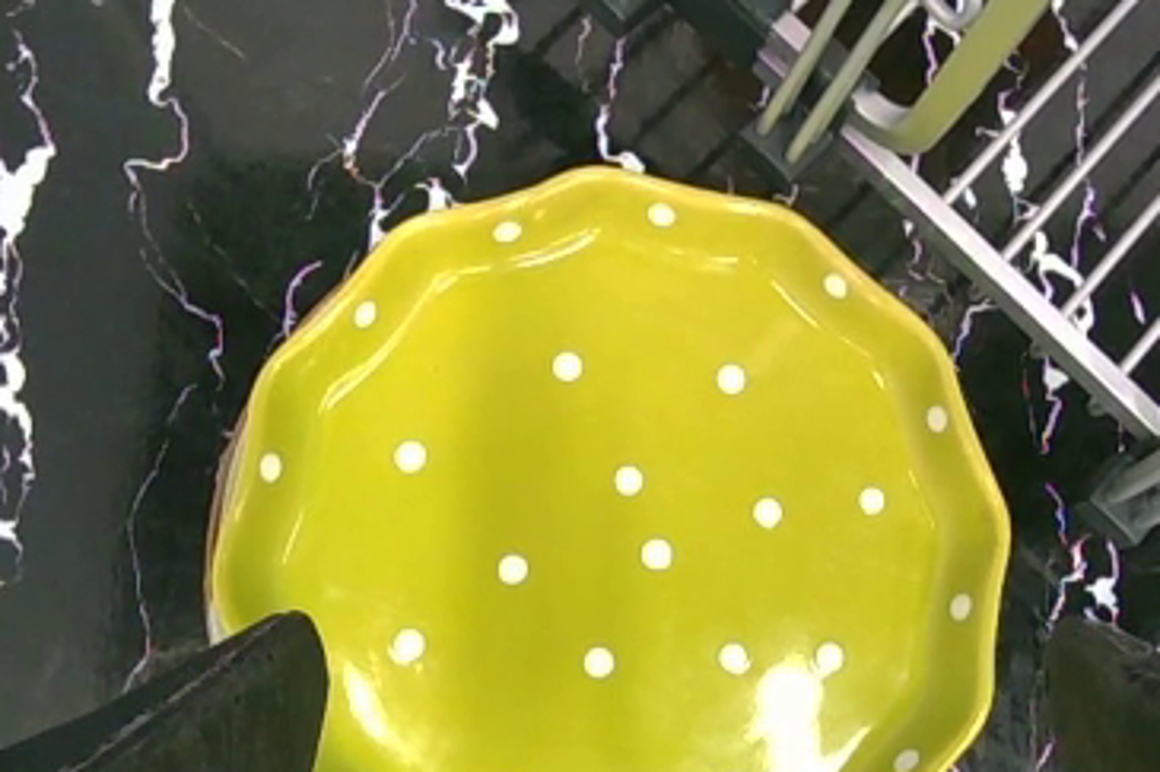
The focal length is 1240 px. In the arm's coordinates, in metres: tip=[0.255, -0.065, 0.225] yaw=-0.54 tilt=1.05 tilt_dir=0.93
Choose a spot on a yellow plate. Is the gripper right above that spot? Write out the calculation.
Yellow plate: pixel (618, 484)
Spot straight below the gripper: (587, 683)
Error right in the image ≈ 0.006 m
Error up in the image ≈ 0.052 m
Image right, in the arm's axes = (cos(yaw), sin(yaw)) = (cos(-0.54), sin(-0.54)) = (0.858, -0.514)
Image up, in the arm's axes = (-sin(yaw), cos(yaw)) = (0.514, 0.858)
Move = error right × image right + error up × image up = 0.006 × (0.858, -0.514) + 0.052 × (0.514, 0.858) = (0.032, 0.042) m
Goal = tip + move = (0.255, -0.065) + (0.032, 0.042) = (0.287, -0.023) m
Distance to move = √(0.032² + 0.042²) = 0.053 m
Lined up (within 0.02 m)? 0.053 ≥ 0.02, so no
